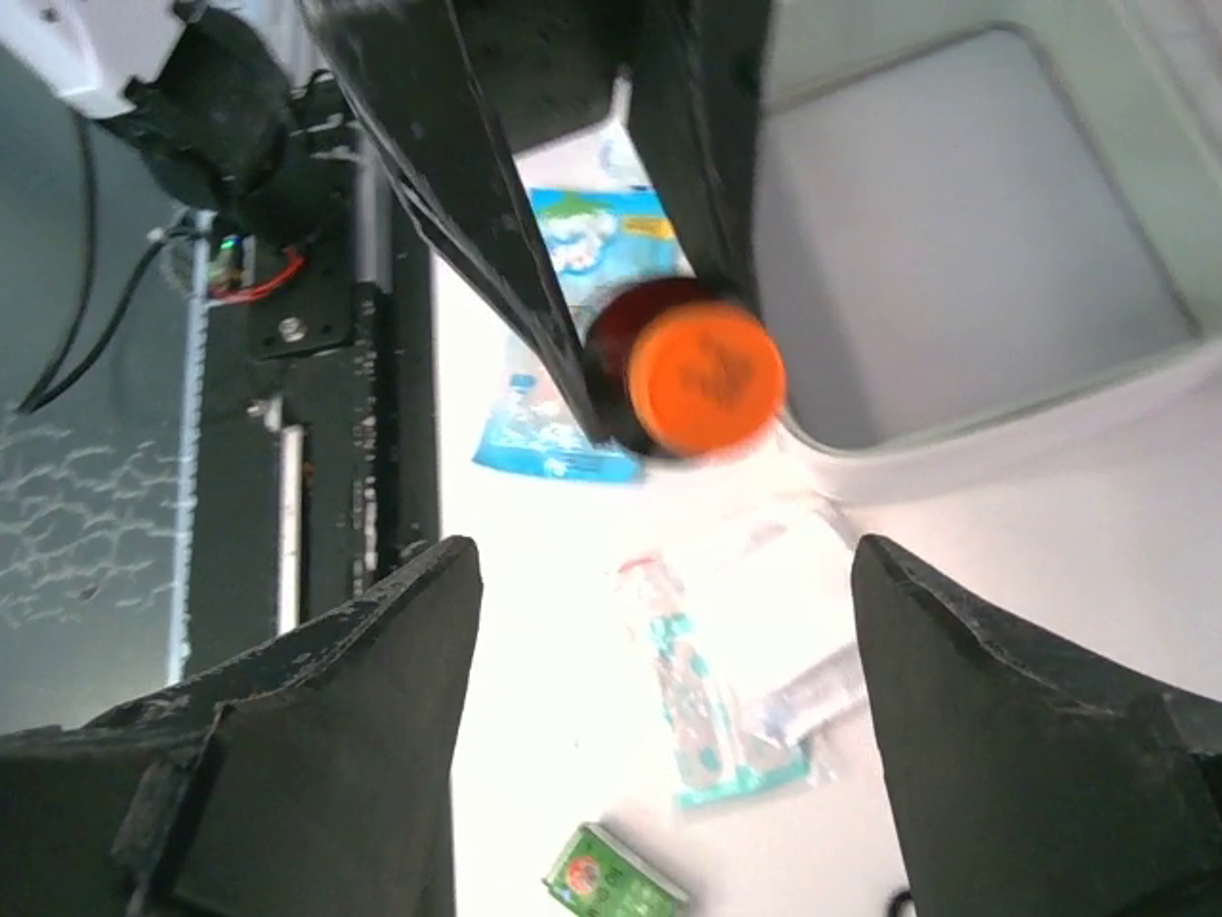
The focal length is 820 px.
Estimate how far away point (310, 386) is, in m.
0.498
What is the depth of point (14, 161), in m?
0.603
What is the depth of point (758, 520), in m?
0.423
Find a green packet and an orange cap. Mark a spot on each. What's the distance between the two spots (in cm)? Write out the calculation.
Green packet: at (604, 879), depth ≈ 37.7 cm
Orange cap: at (705, 354), depth ≈ 15.6 cm
Offset across the image ≈ 21.7 cm
Depth offset = 37.7 − 15.6 = 22.1 cm
Distance = √(offset across the image² + depth offset²) = √(21.7² + 22.1²) = 31.0 cm
